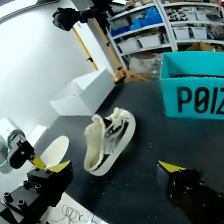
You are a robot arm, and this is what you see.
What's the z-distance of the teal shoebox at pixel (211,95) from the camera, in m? I'd say 0.235 m.
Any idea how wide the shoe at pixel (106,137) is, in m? Around 0.143 m across.
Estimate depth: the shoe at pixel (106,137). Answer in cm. Roughly 33.1 cm.
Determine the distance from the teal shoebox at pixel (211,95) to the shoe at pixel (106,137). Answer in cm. Just about 34.0 cm.
